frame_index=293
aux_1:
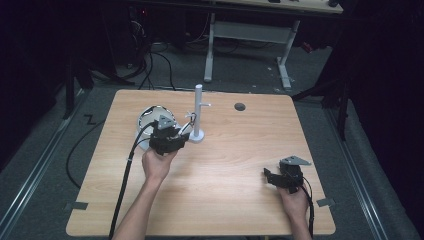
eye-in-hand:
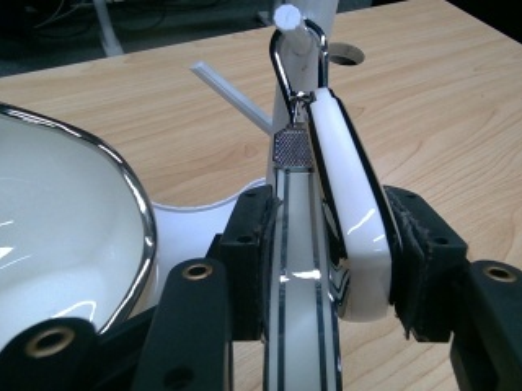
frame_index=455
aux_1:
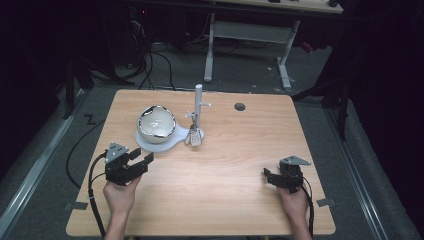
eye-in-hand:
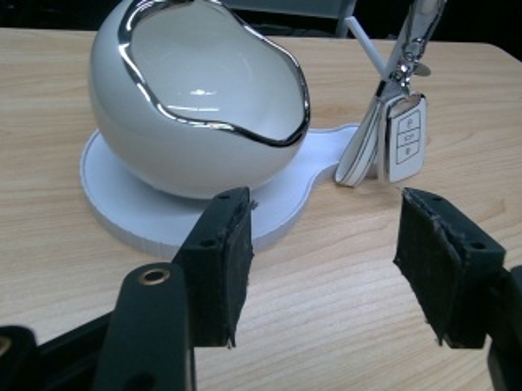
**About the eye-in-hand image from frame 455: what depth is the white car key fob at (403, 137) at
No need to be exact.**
10 in

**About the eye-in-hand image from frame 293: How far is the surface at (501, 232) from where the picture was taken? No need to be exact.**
10 in

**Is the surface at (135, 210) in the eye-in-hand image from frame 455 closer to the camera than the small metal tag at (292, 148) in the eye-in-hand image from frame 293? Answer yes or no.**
No

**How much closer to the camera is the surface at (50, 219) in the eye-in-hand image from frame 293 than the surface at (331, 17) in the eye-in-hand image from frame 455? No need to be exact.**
60 in

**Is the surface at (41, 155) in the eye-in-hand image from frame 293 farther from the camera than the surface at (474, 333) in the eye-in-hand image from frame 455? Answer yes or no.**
Yes

